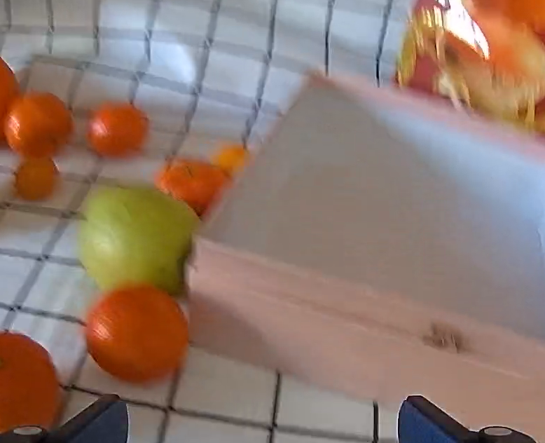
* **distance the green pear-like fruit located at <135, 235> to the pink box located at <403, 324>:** 123 mm
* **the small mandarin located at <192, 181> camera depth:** 298 mm
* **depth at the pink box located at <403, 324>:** 206 mm
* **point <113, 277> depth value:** 236 mm
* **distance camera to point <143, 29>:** 385 mm
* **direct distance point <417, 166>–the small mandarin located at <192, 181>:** 166 mm
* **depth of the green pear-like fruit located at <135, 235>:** 232 mm
